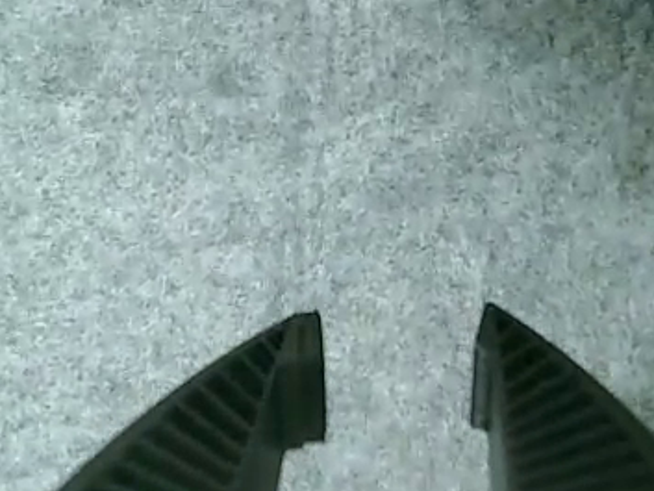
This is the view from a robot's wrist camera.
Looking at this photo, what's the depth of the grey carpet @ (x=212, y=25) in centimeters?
about 19.6 centimetres
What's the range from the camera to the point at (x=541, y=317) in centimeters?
about 20.5 centimetres
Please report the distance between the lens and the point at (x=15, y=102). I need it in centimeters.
about 20.7 centimetres
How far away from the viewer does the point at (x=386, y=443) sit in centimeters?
about 21.8 centimetres
